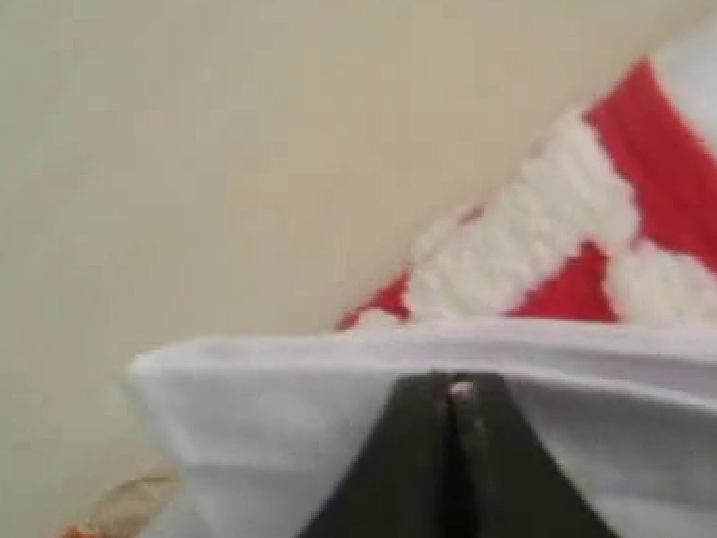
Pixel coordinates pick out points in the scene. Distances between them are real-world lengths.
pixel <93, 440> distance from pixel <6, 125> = 0.084 meters
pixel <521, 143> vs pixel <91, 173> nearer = pixel <521, 143>
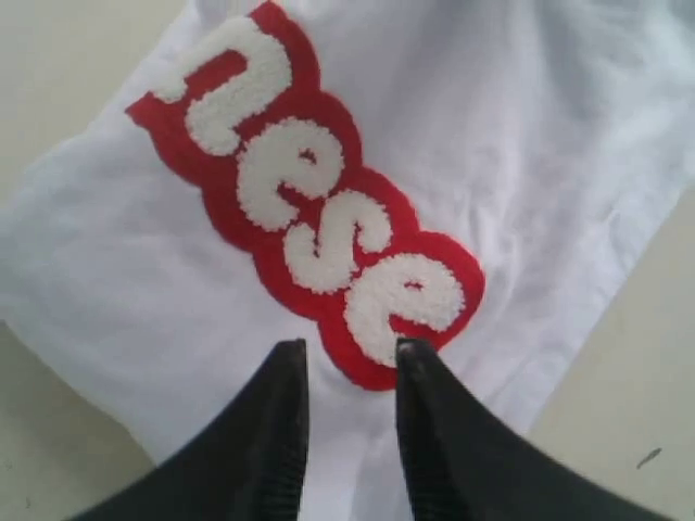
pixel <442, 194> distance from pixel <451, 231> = 0.016 meters
